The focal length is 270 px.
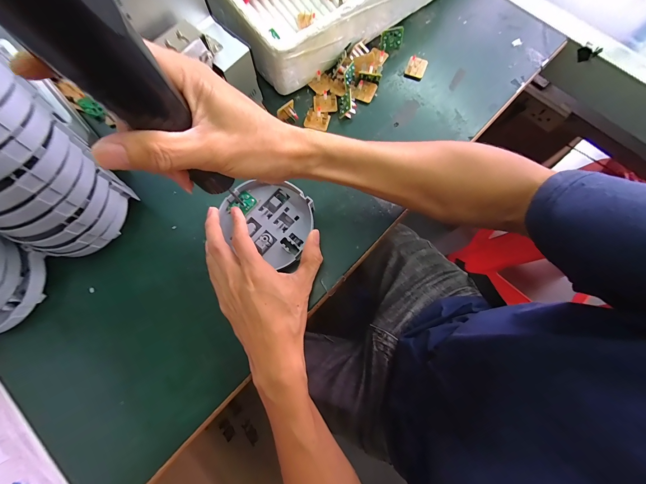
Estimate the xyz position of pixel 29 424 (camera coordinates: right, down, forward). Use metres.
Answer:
(-0.287, 0.179, 0.267)

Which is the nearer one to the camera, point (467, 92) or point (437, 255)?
point (467, 92)

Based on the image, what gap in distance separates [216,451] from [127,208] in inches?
22.33

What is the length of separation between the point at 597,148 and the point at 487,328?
607 millimetres

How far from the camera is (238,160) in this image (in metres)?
0.180

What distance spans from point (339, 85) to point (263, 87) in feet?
0.323

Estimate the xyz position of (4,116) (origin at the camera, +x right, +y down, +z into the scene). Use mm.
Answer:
(-234, -92, 200)

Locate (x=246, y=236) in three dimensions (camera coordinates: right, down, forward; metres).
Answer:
(-0.079, -0.006, 0.279)

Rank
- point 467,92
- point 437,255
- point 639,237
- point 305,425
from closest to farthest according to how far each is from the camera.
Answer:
1. point 639,237
2. point 305,425
3. point 467,92
4. point 437,255

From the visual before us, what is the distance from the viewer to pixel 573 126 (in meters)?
0.631

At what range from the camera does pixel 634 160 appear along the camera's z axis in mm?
597

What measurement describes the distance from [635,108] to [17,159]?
0.711 metres

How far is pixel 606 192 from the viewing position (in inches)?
7.90

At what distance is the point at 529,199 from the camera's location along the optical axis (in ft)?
0.797

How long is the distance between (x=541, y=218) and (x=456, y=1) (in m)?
0.366

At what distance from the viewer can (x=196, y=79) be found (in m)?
0.165

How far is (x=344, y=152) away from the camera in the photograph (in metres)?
0.213

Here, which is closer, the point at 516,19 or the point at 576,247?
the point at 576,247

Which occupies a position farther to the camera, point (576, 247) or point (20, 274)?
point (20, 274)

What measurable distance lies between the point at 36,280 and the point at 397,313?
49.0 cm

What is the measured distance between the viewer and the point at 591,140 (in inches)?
24.87

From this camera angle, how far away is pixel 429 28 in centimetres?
38.7

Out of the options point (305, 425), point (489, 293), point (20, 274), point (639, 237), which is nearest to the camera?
point (639, 237)
